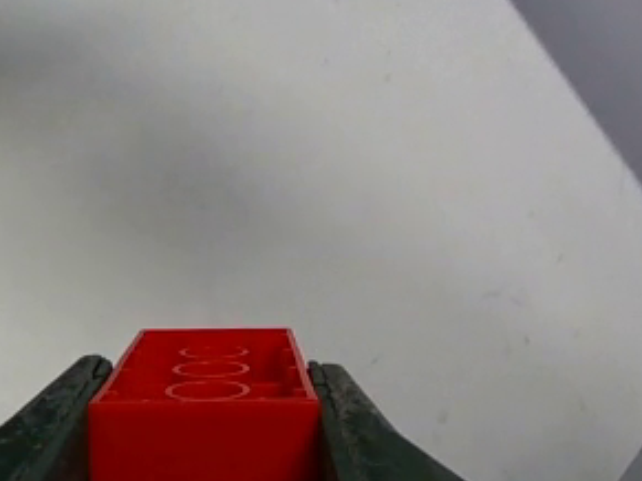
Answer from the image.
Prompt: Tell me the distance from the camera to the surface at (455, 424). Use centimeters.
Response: Looks like 50 centimetres.

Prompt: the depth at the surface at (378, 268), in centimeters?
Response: Looks like 52 centimetres.

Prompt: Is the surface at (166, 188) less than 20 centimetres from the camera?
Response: Nope.

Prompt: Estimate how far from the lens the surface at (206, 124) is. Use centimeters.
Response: Its depth is about 49 centimetres.

